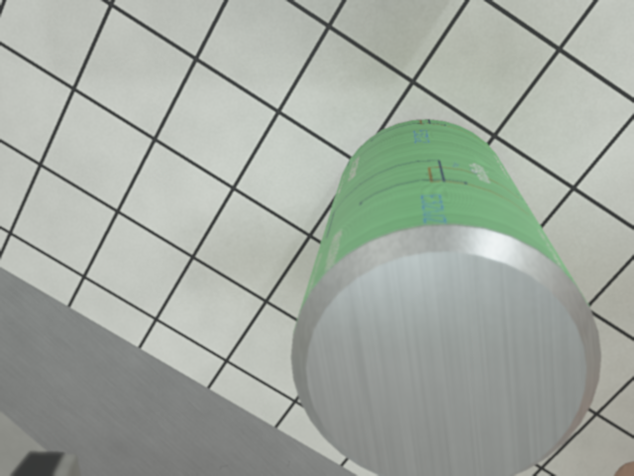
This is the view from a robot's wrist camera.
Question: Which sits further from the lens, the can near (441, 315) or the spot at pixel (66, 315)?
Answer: the spot at pixel (66, 315)

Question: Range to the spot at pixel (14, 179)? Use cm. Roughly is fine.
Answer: Close to 26 cm.

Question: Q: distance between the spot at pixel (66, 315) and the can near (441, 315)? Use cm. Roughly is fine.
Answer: That's roughly 21 cm.

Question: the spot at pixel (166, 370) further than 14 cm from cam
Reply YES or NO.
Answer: YES.

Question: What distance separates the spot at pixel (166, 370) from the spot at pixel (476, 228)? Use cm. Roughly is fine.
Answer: That's roughly 20 cm.

